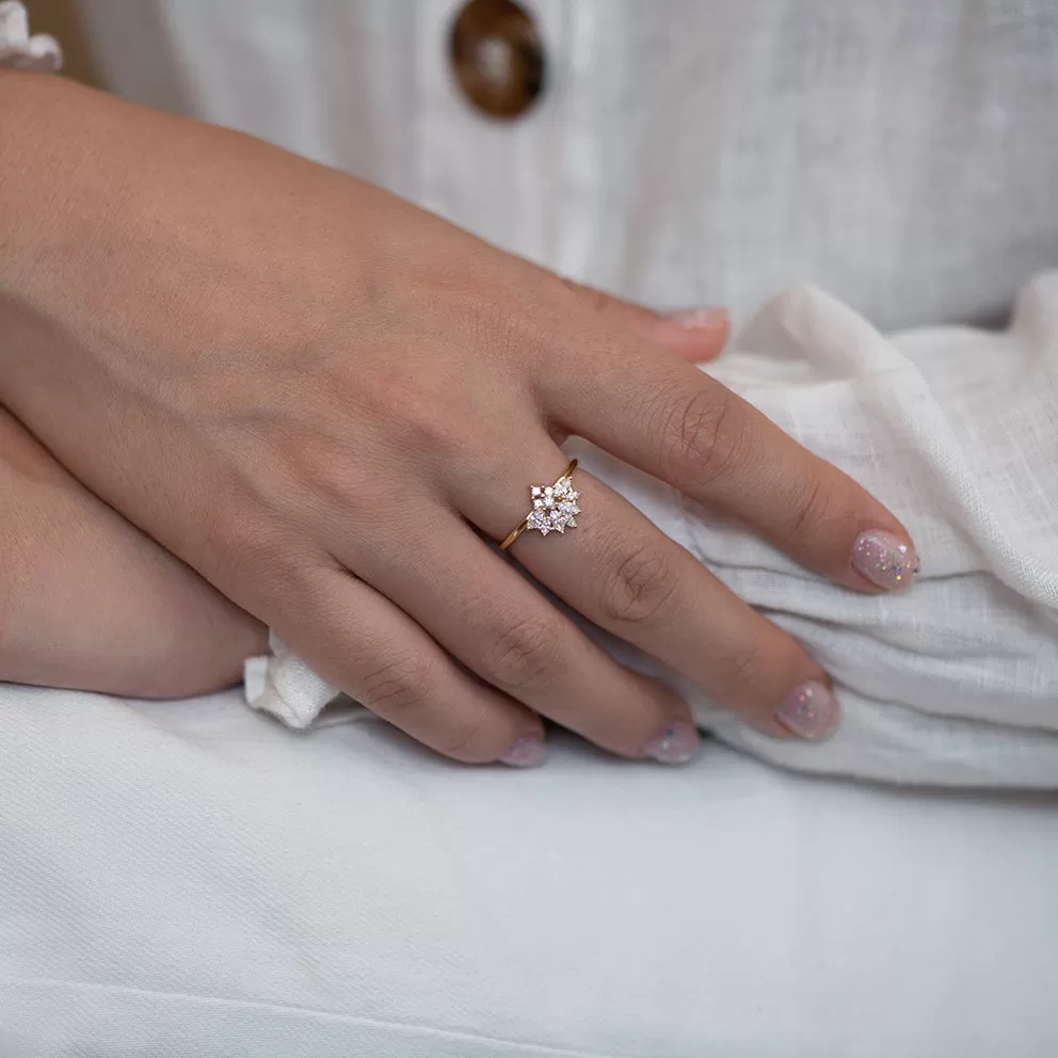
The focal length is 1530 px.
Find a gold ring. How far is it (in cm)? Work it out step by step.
Position in the image: (549, 508)
Opposite edges: (505, 550), (576, 461)
Apparent size = √((576 − 505)² + (550 − 461)²) = 114 px
Physical size ≈ 1.8 cm
Depth = focal length × physical size / apparent size = 1530 × 1.8 / 114 = 24.2 cm
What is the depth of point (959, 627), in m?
0.240
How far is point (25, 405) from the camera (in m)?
0.256
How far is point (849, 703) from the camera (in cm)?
25.6
